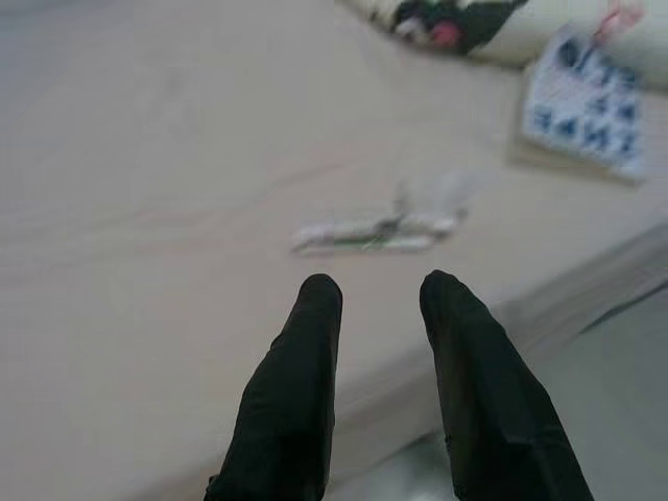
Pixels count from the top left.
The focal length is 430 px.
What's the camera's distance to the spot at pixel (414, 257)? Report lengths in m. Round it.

0.44m

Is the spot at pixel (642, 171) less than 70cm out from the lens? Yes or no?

yes

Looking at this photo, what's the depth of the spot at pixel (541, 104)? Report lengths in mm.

517mm

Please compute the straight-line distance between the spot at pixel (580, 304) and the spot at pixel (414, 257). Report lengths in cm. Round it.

20cm

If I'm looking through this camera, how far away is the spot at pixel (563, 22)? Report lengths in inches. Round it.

21in

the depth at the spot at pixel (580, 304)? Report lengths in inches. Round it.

19in

